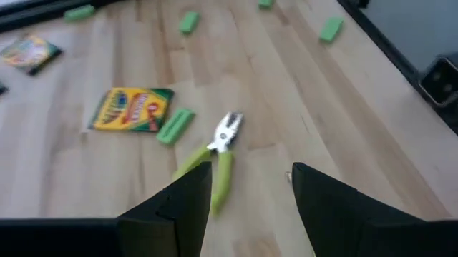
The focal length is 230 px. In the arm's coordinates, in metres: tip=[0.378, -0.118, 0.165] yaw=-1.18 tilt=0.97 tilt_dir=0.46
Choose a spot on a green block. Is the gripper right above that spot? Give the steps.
Green block: at (175, 126)
Going straight down, the gripper lands at: (257, 237)
Offset right in the image ≈ -0.097 m
Offset up in the image ≈ 0.131 m
Image right, in the arm's axes = (cos(yaw), sin(yaw)) = (cos(-1.18), sin(-1.18)) = (0.381, -0.925)
Image up, in the arm's axes = (-sin(yaw), cos(yaw)) = (0.925, 0.381)
Move = offset right · image right + offset up · image up = -0.097 · (0.381, -0.925) + 0.131 · (0.925, 0.381) = (0.084, 0.140) m
Goal = tip + move = (0.378, -0.118) + (0.084, 0.140) = (0.462, 0.022) m
Distance to move = √(0.084² + 0.140²) = 0.163 m
Lined up (within 0.02 m)? 0.163 ≥ 0.02, so no
